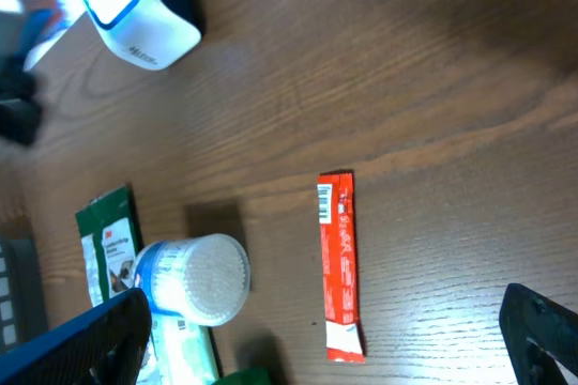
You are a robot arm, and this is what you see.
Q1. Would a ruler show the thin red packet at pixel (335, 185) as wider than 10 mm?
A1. Yes

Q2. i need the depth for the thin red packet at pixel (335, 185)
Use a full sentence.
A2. The z-distance from the camera to the thin red packet at pixel (335, 185) is 288 mm.

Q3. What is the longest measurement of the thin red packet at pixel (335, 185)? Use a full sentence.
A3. The longest measurement of the thin red packet at pixel (335, 185) is around 157 mm.

